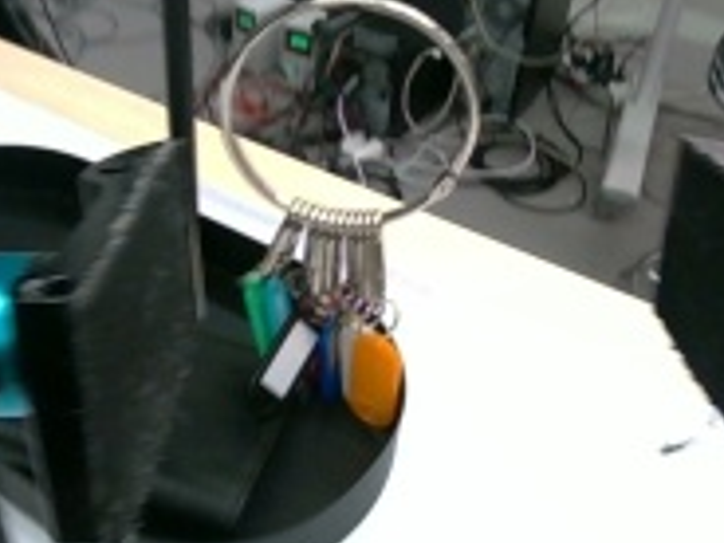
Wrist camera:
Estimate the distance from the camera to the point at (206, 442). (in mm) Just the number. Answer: 314
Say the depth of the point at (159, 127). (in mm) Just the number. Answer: 551
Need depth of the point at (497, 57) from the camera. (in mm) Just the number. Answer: 1737
